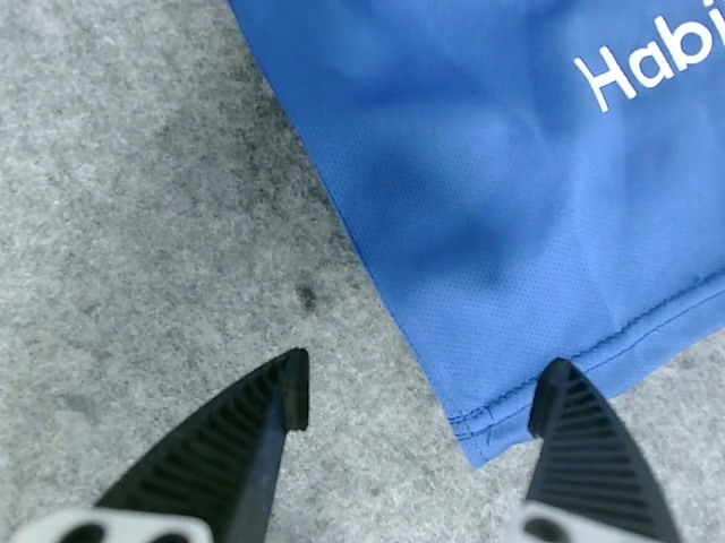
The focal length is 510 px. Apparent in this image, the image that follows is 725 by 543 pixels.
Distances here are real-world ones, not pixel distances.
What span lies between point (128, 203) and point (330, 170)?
6.3 centimetres

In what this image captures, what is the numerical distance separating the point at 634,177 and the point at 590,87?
3.3 centimetres

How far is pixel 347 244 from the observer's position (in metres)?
0.165

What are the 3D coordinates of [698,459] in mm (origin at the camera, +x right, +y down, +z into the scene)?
(113, 65, 176)

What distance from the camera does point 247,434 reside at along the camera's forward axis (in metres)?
0.096

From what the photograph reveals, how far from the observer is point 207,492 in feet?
0.271

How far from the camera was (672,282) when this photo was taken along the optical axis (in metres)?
0.175

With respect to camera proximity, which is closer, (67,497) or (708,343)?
(67,497)

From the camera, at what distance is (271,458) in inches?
4.09

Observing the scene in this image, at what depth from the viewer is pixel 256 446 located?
94 millimetres

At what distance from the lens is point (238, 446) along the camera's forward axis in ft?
0.305

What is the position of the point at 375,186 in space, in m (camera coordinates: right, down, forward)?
(0.002, -0.027, 0.160)

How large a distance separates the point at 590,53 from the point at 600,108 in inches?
0.71

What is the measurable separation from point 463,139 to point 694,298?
0.319ft

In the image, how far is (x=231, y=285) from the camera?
0.160 metres

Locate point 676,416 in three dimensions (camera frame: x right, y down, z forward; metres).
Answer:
(0.105, 0.050, 0.176)

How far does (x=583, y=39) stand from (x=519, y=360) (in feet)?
0.352

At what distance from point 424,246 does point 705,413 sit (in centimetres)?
11.5

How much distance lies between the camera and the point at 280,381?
0.113 m

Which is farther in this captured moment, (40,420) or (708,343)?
(708,343)
